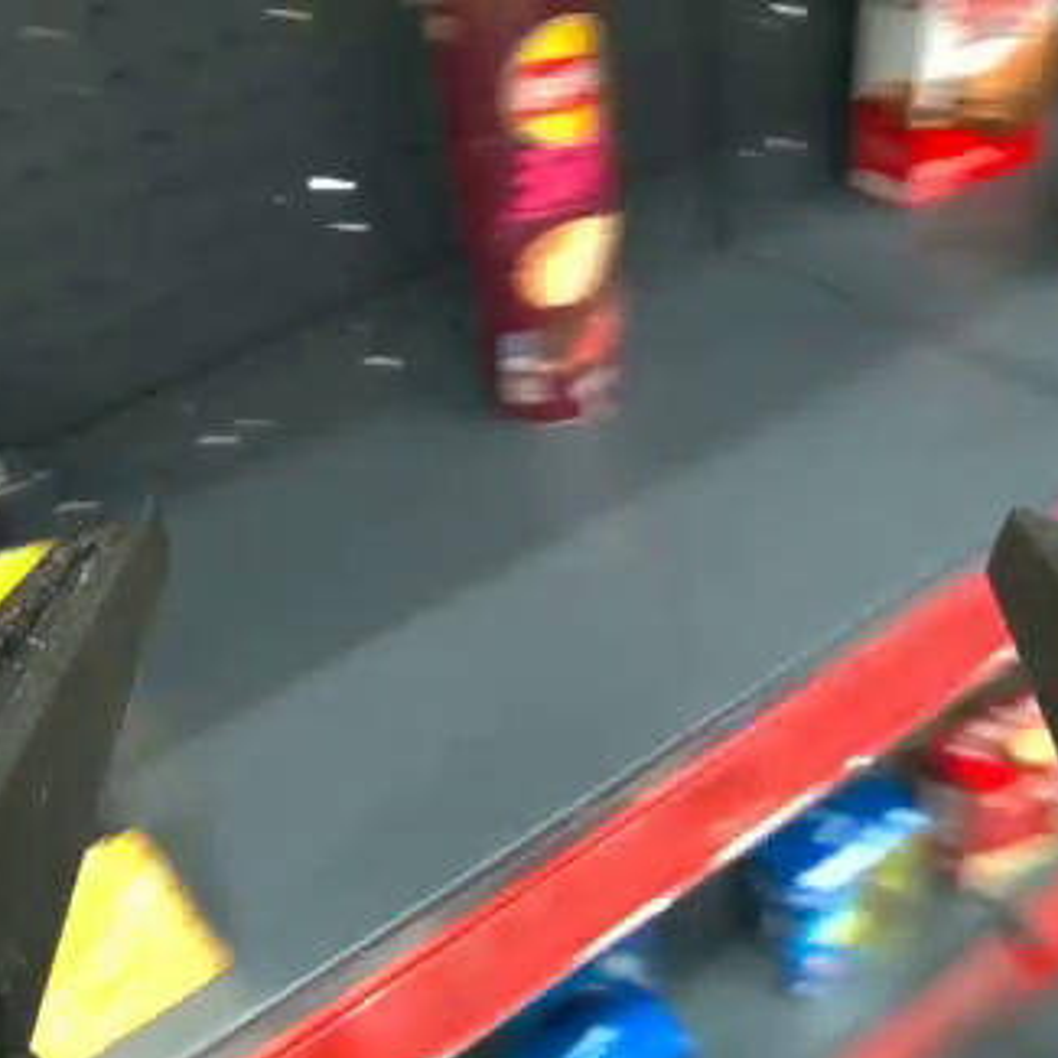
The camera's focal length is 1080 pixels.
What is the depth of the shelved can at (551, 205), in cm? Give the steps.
True span ≈ 6.8 cm
Edge pixels: (460, 213), (616, 201)
Span in the image = √((616 - 460)² + (213 - 201)²) = 156 px
Distance = focal length · true span / span in the image = 1080 · 6.8 / 156 = 47.1 cm
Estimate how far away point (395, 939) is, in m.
0.337
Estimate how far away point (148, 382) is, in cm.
49.3
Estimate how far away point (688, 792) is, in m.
0.367
